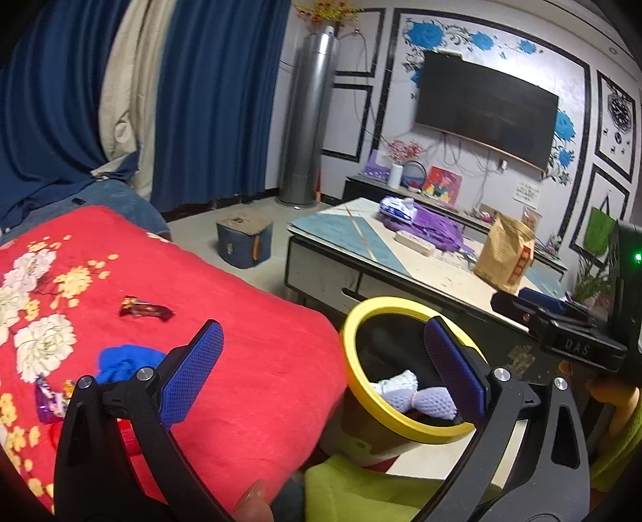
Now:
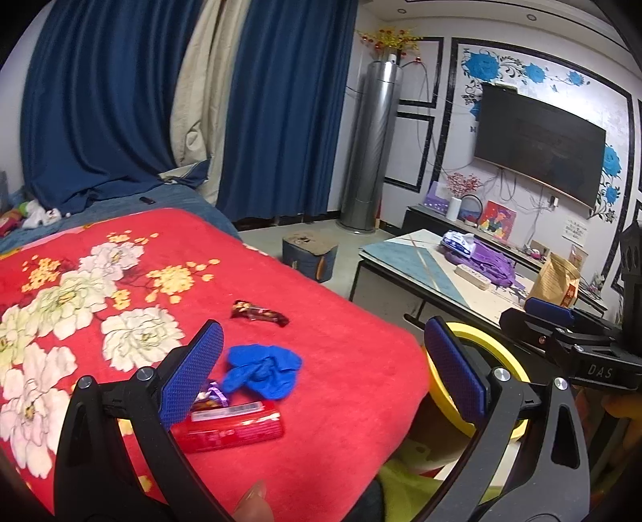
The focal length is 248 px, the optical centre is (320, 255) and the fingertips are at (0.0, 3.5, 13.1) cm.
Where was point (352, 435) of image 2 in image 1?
[230, 451]
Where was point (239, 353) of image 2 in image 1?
[105, 356]
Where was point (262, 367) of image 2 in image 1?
[118, 372]
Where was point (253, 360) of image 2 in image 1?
[112, 364]
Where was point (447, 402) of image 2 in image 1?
[369, 398]
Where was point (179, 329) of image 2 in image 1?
[73, 333]
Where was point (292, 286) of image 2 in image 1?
[183, 273]
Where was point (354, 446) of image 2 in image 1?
[232, 463]
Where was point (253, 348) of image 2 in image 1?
[116, 350]
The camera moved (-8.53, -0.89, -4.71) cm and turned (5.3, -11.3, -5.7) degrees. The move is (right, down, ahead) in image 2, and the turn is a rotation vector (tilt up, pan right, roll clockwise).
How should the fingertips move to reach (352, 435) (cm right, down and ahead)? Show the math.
In image 1: (230, 451)
Lens distortion: too large to triangulate
Depth by eye: about 17.6 cm
Right of the camera: about 2.8 cm
Down from the camera: about 16.0 cm
From the fingertips = (right, down, depth) - fingertips = (2.8, 16.0, 17.6) - (0.0, 3.5, 13.1) = (2.8, 12.5, 4.5) cm
Between the fingers? no
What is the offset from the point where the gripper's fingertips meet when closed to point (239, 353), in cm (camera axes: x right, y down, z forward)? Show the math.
In image 1: (105, 356)
Lens distortion: too large to triangulate
Depth by eye: about 20.3 cm
Right of the camera: about -7.4 cm
Down from the camera: about 8.9 cm
From the fingertips = (right, down, depth) - fingertips = (-7.4, 8.9, 20.3) - (0.0, 3.5, 13.1) = (-7.4, 5.4, 7.2) cm
Between the fingers? no
